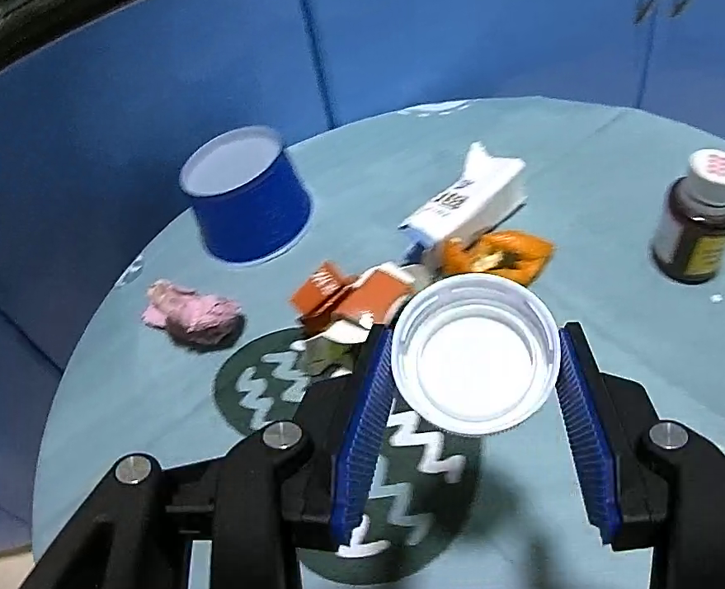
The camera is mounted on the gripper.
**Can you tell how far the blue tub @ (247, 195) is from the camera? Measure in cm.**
28.7

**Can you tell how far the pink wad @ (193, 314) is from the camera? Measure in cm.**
26.9

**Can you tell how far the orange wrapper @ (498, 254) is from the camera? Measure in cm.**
26.8

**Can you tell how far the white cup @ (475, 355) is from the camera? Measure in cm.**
12.5

